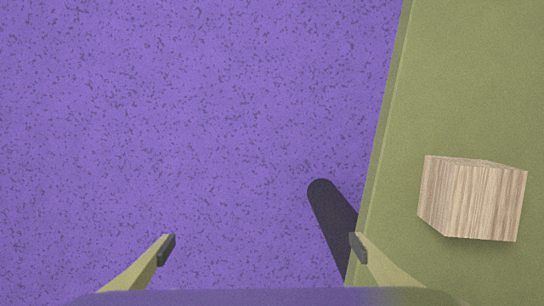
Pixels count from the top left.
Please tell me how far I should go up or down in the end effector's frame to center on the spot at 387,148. up by 1.1cm
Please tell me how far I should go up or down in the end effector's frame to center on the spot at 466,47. up by 9.6cm
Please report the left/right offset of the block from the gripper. right by 15.3cm
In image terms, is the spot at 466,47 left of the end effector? no
